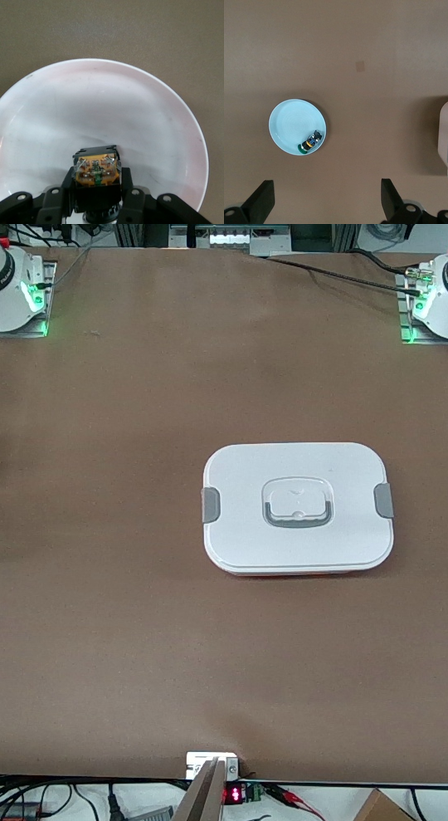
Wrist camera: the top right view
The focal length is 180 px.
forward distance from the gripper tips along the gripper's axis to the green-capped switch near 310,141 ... 15.0 inches
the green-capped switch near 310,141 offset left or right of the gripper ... 3.2 inches left
